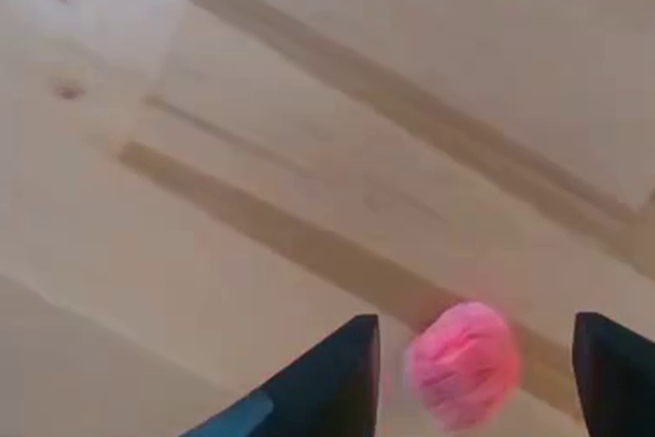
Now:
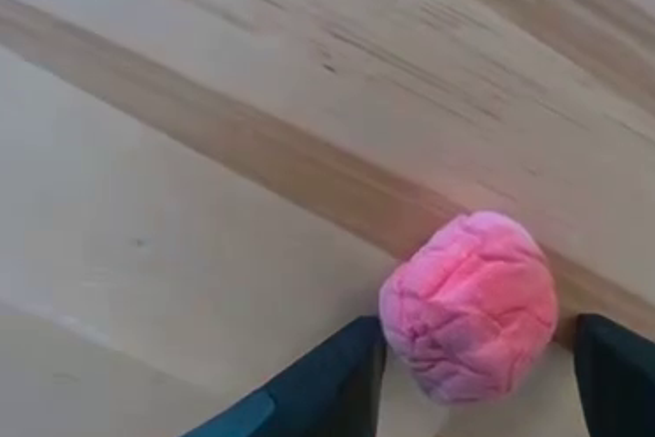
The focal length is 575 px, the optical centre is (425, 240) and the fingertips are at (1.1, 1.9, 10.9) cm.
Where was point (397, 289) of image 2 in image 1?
[414, 354]
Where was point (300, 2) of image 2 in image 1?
[357, 167]
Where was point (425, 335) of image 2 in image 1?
[432, 384]
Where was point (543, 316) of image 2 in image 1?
[512, 376]
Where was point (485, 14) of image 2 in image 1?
[474, 177]
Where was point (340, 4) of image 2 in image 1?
[382, 169]
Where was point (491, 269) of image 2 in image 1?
[476, 343]
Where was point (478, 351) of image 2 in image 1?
[468, 396]
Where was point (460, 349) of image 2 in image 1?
[456, 394]
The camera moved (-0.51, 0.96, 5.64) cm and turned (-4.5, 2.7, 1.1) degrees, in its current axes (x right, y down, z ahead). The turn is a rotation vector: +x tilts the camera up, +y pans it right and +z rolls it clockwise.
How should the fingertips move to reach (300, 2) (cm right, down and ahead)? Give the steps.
Match in image 1: (357, 167)
Lens distortion: small
With the camera's turn undone = (357, 167) rotated by (4.5, -2.7, -1.1) degrees = (326, 122)
Shift in y = 122 − 2 = 120 px
Pixels from centre = 122 − 240 = -118 px
Depth = (focal length × move down − pixels from centre × move ahead) ÷ shift = (575 × 0.96 − (-118) × 5.64) ÷ 120 = (552 − (-665.52)) ÷ 120 = 1217.52 ÷ 120 = 10.1 cm
Right of the camera = (x − centre x) × depth ÷ focal length = (300 − 425) × 10.1 ÷ 575 = -2.2 cm
Down from the camera = (y − centre y) × depth ÷ focal length = (2 − 240) × 10.1 ÷ 575 = -4.2 cm
Offset = (right, down, depth) − fingertips = (-2.2, -4.2, 10.1) − (1.1, 1.9, 10.9) = (-3.3, -6.1, -0.8) cm
Between the fingers? no
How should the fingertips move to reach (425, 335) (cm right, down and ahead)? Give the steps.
Match in image 1: (432, 384)
Lens distortion: small
With the camera's turn undone = (432, 384) rotated by (4.5, -2.7, -1.1) degrees = (407, 337)
Shift in x = 407 − 425 = -18 px
Pixels from centre = 407 − 425 = -18 px
Depth = (focal length × move right − pixels from centre × move ahead) ÷ shift = (575 × (-0.51) − (-18) × 5.64) ÷ (-18) = (-293.25 − (-101.52)) ÷ (-18) = -191.73 ÷ (-18) = 10.7 cm
Right of the camera = (x − centre x) × depth ÷ focal length = (425 − 425) × 10.7 ÷ 575 = 0.0 cm
Down from the camera = (y − centre y) × depth ÷ focal length = (335 − 240) × 10.7 ÷ 575 = 1.8 cm
Offset = (right, down, depth) − fingertips = (0.0, 1.8, 10.7) − (1.1, 1.9, 10.9) = (-1.1, -0.1, -0.2) cm
Between the fingers? yes
